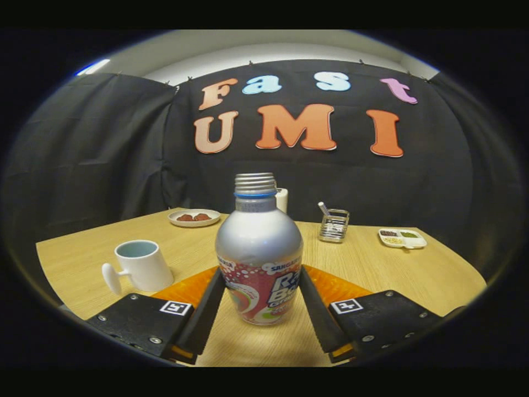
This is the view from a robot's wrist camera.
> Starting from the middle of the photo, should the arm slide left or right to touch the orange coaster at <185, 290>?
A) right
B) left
B
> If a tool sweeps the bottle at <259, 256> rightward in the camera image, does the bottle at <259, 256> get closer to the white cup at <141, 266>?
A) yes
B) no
B
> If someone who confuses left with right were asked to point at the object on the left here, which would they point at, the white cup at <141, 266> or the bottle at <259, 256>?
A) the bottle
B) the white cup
A
